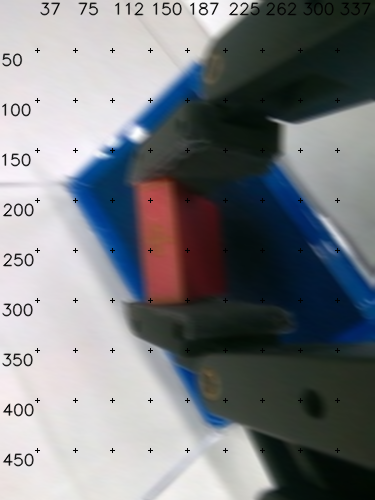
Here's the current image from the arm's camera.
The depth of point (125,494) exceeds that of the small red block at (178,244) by 0.07 metres.
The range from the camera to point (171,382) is 0.17 metres.
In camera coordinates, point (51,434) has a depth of 0.19 metres.
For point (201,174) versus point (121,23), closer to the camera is point (201,174).
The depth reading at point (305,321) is 0.13 metres.
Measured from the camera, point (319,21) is 0.05 metres away.
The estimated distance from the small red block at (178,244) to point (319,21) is 0.06 metres.
